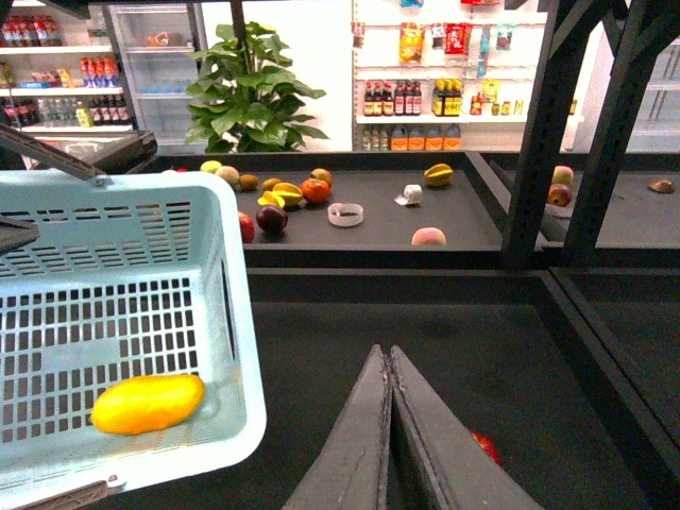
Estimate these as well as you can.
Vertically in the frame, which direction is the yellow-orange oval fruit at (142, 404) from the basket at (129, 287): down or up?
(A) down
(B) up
(A)
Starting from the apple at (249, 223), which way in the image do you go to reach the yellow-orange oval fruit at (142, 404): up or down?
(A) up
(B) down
(B)
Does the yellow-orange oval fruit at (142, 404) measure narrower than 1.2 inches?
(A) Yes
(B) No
(B)
